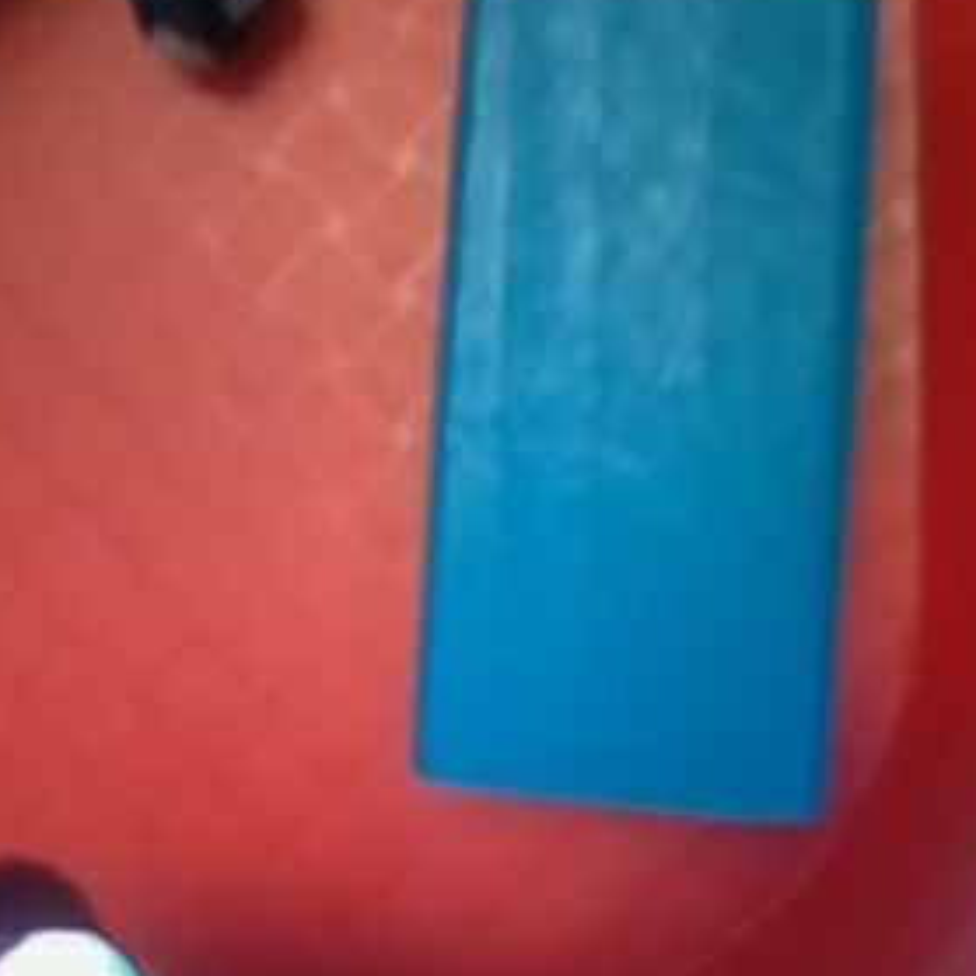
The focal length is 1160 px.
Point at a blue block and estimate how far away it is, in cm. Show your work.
Location: (666, 103)
Endpoints: (443, 362), (851, 389)
Size in pixels = sqrt((851 - 443)^2 + (389 - 362)^2) = 409 px
Physical size ≈ 3.0 cm
Depth = focal length * physical size / size in pixels = 1160 * 3.0 / 409 = 8.5 cm
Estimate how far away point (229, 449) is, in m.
0.101
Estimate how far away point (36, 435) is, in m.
0.103
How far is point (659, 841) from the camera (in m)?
0.099
